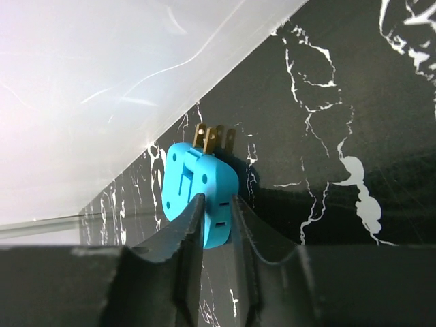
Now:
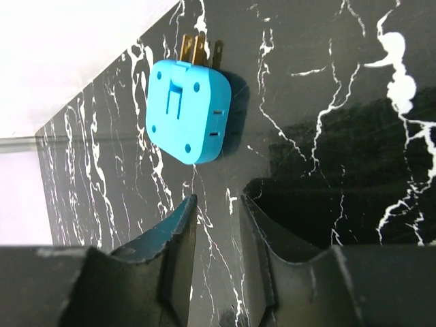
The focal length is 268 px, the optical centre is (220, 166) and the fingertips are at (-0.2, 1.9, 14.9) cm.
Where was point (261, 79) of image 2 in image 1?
[250, 186]
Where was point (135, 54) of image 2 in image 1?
[153, 153]
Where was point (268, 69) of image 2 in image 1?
[254, 178]
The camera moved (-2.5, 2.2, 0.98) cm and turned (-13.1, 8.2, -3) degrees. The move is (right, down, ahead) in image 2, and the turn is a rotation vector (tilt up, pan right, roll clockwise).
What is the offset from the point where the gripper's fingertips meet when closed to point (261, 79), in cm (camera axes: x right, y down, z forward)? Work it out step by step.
Match in image 1: (250, 186)
Lens distortion: small
Without the rotation = (250, 186) rotated by (13.1, -8.2, 3) degrees = (212, 125)
Parallax in x = 212 - 261 = -49 px
Pixels from centre = 212 - 220 = -8 px
Depth = (focal length * move right - pixels from centre * move ahead) / parallax = (268 * (-2.5) - (-8) * 0.98) / (-49) = (-670 - (-7.84)) / (-49) = -662.16 / (-49) = 13.5 cm
Right of the camera = (x - centre x) * depth / focal length = (261 - 220) * 13.5 / 268 = 2.1 cm
Down from the camera = (y - centre y) * depth / focal length = (79 - 166) * 13.5 / 268 = -4.4 cm
From the fingertips = (right, down, depth) - fingertips = (2.1, -4.4, 13.5) - (-0.2, 1.9, 14.9) = (2.3, -6.3, -1.4) cm
Would closing now pinch that exact spot? no
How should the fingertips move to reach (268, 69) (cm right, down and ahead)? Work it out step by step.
Match in image 1: (254, 178)
Lens distortion: small
Without the rotation = (254, 178) rotated by (13.1, -8.2, 3) degrees = (216, 117)
Parallax in x = 216 - 268 = -52 px
Pixels from centre = 216 - 220 = -4 px
Depth = (focal length * move right - pixels from centre * move ahead) / parallax = (268 * (-2.5) - (-4) * 0.98) / (-52) = (-670 - (-3.92)) / (-52) = -666.08 / (-52) = 12.8 cm
Right of the camera = (x - centre x) * depth / focal length = (268 - 220) * 12.8 / 268 = 2.3 cm
Down from the camera = (y - centre y) * depth / focal length = (69 - 166) * 12.8 / 268 = -4.6 cm
From the fingertips = (right, down, depth) - fingertips = (2.3, -4.6, 12.8) - (-0.2, 1.9, 14.9) = (2.5, -6.5, -2.1) cm
Would closing now pinch that exact spot? no
